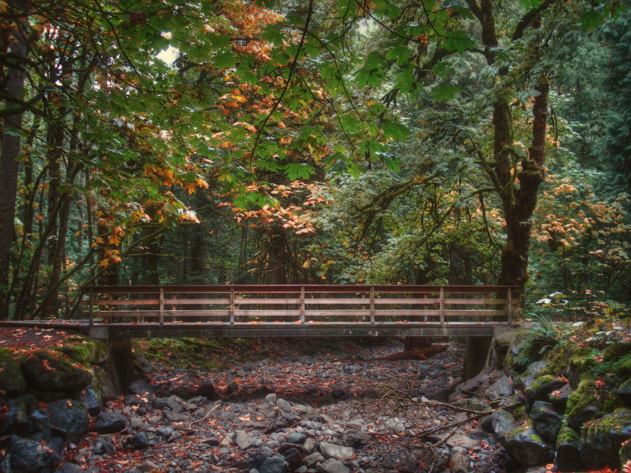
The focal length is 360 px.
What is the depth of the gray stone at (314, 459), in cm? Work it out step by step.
Edge pixels: (304, 465), (319, 452)
True span ~ 27.5 cm
Span in pixels = sqrt((319 - 304)**2 + (465 - 452)**2) = 20 px
Depth = focal length * true span / span in pixels = 360 * 27.5 / 20 = 495.0 cm
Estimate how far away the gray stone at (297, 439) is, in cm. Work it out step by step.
Edge pixels: (287, 437), (305, 439)
True span ~ 28.5 cm
Span in pixels = sqrt((305 - 287)**2 + (439 - 437)**2) = 18 px
Depth = focal length * true span / span in pixels = 360 * 28.5 / 18 = 570.0 cm
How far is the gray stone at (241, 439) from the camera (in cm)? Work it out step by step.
Edge pixels: (242, 430), (242, 450)
True span ~ 31.4 cm
Span in pixels = 450 - 430 = 20 px
Depth = focal length * true span / span in pixels = 360 * 31.4 / 20 = 565.2 cm
